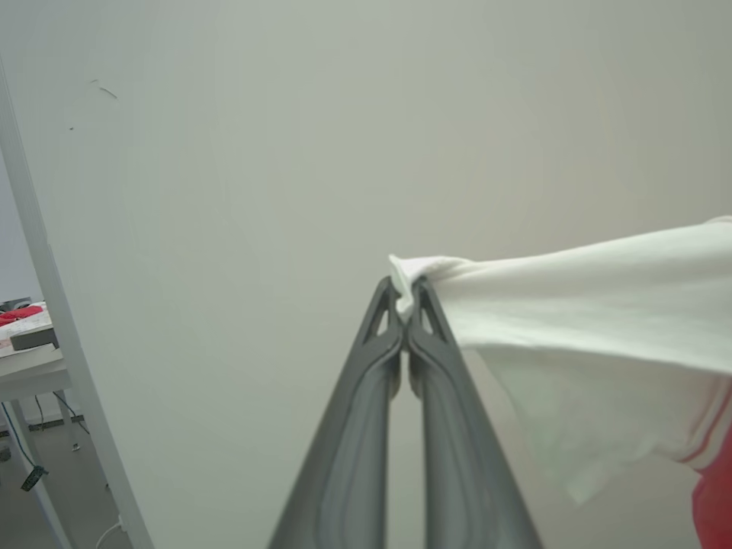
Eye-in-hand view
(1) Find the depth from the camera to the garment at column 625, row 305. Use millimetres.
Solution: Roughly 107 millimetres
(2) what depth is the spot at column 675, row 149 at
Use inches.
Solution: Roughly 15.1 inches
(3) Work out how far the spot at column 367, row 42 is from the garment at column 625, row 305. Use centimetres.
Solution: Roughly 35.1 centimetres
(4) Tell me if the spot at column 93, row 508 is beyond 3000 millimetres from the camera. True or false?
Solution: False
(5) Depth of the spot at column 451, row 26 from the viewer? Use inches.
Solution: Roughly 13.8 inches
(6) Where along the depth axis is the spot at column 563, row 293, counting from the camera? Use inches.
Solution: Roughly 4.2 inches
